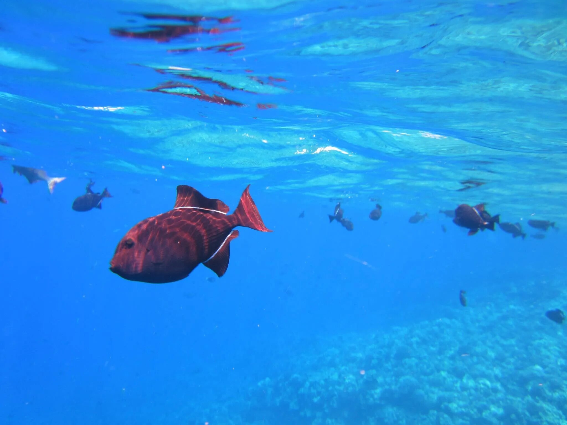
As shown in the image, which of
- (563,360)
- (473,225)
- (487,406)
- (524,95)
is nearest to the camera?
(473,225)

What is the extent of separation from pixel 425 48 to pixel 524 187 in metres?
20.8

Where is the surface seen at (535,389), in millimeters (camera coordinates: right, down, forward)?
(13098, 9220, 15578)

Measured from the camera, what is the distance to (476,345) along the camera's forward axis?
69.2ft

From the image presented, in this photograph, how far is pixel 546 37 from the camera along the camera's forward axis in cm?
793

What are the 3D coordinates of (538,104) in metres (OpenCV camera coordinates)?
(9.69, -4.12, 11.38)

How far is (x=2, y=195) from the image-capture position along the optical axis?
850 cm

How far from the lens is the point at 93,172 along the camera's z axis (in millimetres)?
32062

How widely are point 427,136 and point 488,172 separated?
8.02 metres

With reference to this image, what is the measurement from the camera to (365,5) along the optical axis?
7.12m

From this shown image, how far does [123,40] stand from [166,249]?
917cm

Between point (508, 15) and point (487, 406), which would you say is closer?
point (508, 15)

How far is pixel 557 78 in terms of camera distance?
9680 millimetres

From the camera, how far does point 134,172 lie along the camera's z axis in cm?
3123

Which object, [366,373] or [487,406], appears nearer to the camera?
[487,406]

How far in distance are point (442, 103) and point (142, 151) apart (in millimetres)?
20181

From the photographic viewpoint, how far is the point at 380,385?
1838 centimetres

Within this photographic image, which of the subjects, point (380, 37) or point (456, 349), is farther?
point (456, 349)

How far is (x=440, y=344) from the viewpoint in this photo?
22625mm

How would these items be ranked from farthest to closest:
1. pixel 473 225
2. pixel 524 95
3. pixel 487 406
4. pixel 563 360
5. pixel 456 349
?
pixel 456 349 > pixel 563 360 > pixel 487 406 > pixel 524 95 > pixel 473 225

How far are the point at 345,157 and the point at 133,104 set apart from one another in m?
12.9

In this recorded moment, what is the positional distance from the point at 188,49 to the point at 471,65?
8.77m

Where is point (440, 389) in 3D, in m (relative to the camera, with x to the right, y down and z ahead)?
(8.83, 9.95, 16.81)
